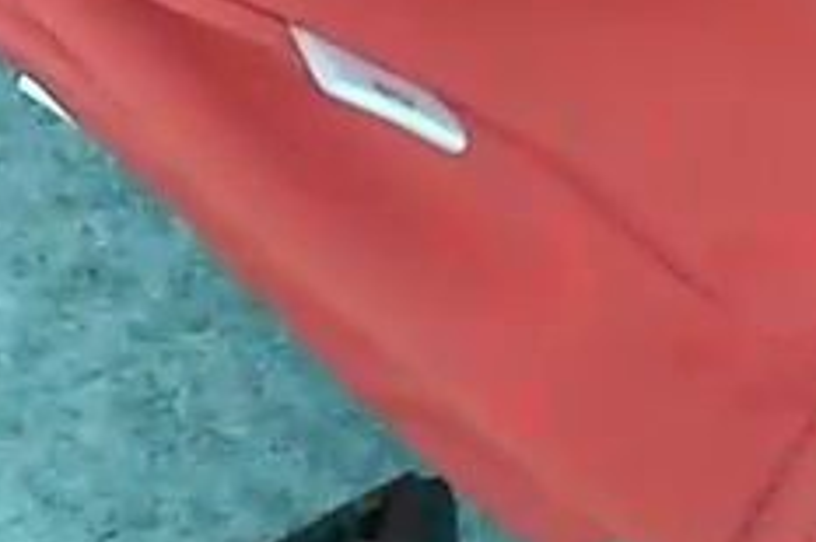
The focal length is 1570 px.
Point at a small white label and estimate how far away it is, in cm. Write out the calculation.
Location: (341, 75)
Opposite edges: (302, 56), (463, 133)
Apparent size = √((463 − 302)² + (133 − 56)²) = 178 px
Physical size ≈ 1.7 cm
Distance from the camera = focal length × physical size / apparent size = 1570 × 1.7 / 178 = 15.0 cm
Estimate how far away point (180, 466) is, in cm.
22.6
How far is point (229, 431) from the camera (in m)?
0.225
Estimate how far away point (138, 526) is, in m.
0.229
